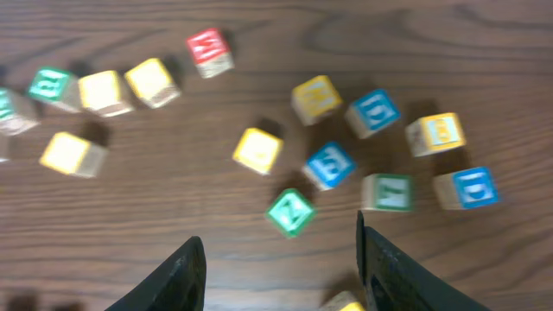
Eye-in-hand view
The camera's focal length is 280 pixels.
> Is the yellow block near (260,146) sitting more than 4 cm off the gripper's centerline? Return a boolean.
False
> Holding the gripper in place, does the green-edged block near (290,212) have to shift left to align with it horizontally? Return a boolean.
True
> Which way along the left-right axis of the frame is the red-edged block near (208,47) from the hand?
Left
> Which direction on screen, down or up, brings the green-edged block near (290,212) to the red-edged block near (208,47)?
Up
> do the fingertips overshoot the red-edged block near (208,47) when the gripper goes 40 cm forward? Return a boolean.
True
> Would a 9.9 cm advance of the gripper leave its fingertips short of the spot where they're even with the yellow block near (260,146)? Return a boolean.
True
